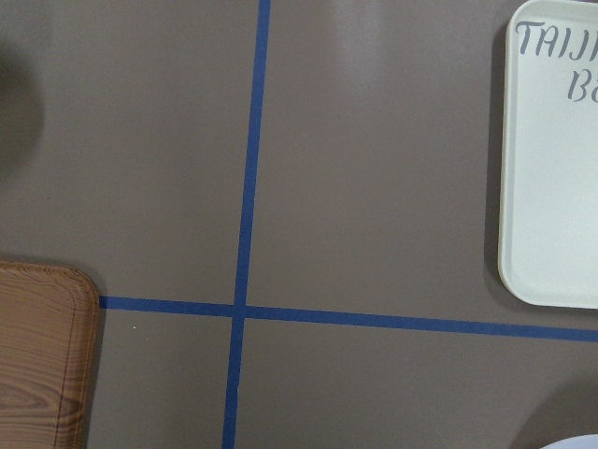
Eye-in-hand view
The range from the camera to the spot at (97,213) is 35.9 centimeters.
The spot at (314,51) appears at a camera distance of 37.8 centimeters.
From where the picture was taken, the spot at (90,126) is about 36.4 centimeters away.
The real-world distance between the spot at (90,126) and the spot at (388,37) is approximately 26.7 centimeters.
The vector from the spot at (198,288) to the spot at (314,51) has a length of 22.5 centimeters.
From the lens, the spot at (158,430) is about 35.0 centimeters away.
